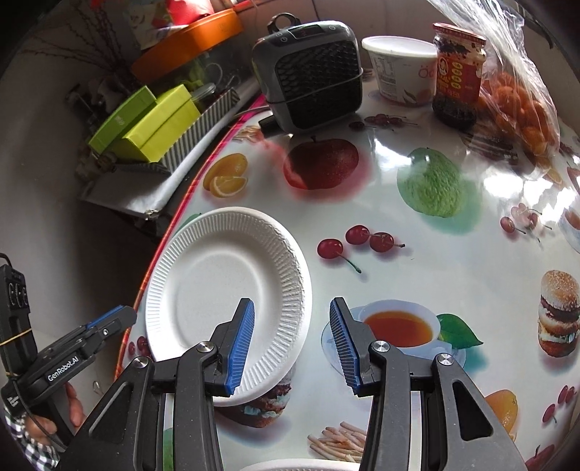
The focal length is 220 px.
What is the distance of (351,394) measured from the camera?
0.124 meters

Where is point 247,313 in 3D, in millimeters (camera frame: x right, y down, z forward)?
(-21, 33, 104)

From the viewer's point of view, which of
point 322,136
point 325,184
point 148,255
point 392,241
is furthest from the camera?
point 148,255

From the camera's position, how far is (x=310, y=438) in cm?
11.6

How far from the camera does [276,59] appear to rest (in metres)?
0.153

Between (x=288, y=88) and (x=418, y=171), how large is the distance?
0.500 ft

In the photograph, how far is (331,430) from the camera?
115mm

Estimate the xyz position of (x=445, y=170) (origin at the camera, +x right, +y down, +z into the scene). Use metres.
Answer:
(0.155, -0.076, 0.173)

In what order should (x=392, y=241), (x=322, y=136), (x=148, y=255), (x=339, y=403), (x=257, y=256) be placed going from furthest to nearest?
1. (x=148, y=255)
2. (x=322, y=136)
3. (x=257, y=256)
4. (x=392, y=241)
5. (x=339, y=403)

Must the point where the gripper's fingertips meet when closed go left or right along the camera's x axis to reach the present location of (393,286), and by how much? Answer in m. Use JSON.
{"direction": "right", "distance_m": 0.075}

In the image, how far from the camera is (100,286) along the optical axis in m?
0.759

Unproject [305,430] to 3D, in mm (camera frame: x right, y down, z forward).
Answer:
(11, 133, 120)

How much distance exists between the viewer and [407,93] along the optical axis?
0.710 feet

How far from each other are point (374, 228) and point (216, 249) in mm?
142

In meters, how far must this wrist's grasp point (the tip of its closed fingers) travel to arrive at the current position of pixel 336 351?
0.050

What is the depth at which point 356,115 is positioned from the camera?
0.246 meters

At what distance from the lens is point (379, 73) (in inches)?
8.54

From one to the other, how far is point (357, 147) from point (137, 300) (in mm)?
314

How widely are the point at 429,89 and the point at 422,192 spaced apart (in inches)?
6.74

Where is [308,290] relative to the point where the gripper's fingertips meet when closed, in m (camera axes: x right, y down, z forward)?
(0.012, -0.006, 0.022)

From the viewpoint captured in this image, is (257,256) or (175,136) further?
(175,136)

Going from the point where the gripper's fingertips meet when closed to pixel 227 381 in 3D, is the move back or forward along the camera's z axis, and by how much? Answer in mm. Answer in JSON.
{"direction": "back", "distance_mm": 67}

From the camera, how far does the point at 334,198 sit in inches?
7.76

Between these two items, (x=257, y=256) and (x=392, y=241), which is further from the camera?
(x=257, y=256)

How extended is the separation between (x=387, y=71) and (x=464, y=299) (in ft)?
0.909

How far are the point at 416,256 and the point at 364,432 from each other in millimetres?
135

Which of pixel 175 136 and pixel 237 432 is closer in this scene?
pixel 237 432
